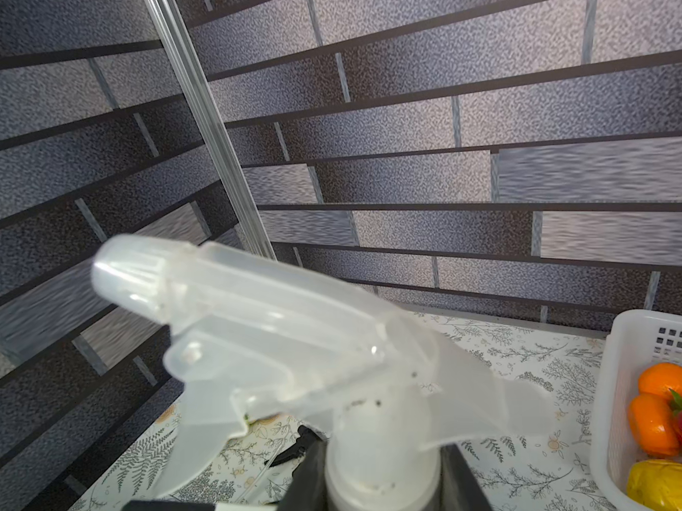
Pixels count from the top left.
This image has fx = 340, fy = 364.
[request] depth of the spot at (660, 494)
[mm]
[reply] 280 millimetres
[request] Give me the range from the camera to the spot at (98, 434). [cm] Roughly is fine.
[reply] 63 centimetres
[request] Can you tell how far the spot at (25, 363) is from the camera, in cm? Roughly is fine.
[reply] 55 centimetres
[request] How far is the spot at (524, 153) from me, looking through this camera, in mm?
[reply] 492 millimetres
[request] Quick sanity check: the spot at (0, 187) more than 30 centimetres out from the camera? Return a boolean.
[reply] true
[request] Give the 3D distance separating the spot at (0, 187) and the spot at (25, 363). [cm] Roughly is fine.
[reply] 23 centimetres
